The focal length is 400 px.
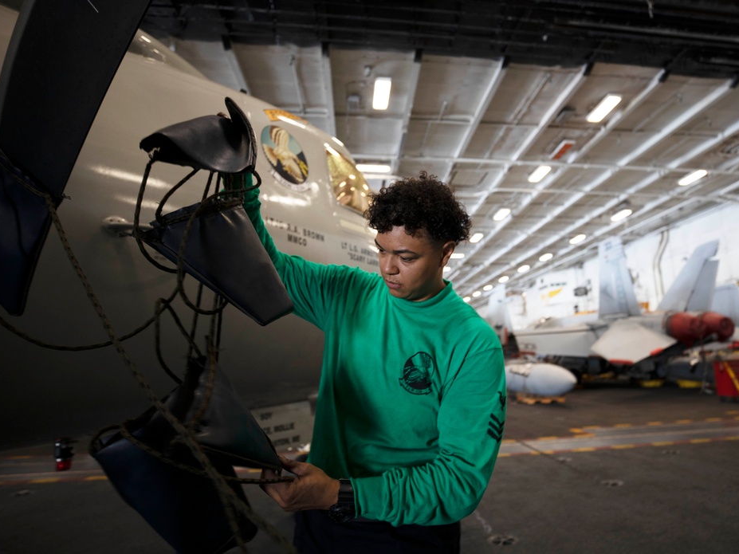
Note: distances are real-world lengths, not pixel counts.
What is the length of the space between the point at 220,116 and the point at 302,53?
720 cm

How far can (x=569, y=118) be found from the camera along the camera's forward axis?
10.1 m

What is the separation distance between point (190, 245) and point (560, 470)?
492 cm

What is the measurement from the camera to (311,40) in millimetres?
6863

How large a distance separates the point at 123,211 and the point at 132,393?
0.81 metres

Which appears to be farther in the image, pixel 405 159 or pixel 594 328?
pixel 594 328

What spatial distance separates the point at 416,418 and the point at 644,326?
43.3ft

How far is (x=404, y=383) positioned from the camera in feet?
4.68

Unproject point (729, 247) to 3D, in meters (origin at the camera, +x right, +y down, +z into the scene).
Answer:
(14.51, -1.19, 16.41)

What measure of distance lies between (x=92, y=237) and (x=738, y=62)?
1070 centimetres

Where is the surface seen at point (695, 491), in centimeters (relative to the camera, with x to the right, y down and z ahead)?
(302, 199, 378)

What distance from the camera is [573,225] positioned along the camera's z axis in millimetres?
18703

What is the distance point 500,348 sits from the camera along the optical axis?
1359mm

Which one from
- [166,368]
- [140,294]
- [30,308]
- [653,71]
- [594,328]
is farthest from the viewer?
[594,328]

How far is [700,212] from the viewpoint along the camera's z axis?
17.8 meters

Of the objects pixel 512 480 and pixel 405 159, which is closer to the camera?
pixel 512 480

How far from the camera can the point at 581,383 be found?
14.5 m

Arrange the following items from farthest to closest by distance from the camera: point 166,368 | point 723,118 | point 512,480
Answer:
1. point 723,118
2. point 512,480
3. point 166,368

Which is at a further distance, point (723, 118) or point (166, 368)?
point (723, 118)

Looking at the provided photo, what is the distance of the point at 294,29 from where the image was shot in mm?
6586

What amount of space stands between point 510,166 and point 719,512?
1063 cm

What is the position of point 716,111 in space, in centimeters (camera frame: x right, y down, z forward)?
(871, -415, 1023)

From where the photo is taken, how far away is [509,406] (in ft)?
32.4
